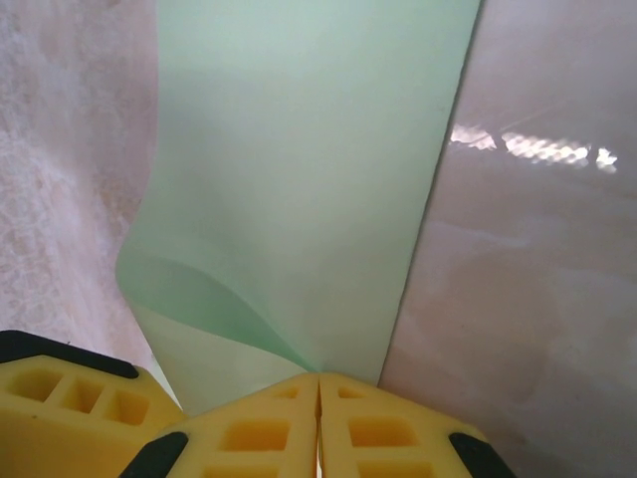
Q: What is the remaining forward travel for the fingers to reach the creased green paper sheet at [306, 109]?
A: Something like 1.8 cm.
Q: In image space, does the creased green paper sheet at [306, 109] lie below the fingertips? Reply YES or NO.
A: NO.
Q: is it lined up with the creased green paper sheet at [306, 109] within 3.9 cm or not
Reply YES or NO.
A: NO
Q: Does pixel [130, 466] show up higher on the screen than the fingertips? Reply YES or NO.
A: NO.
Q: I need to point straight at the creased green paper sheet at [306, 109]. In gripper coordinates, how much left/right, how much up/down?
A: Move the gripper 0.3 cm left and 6.2 cm up.
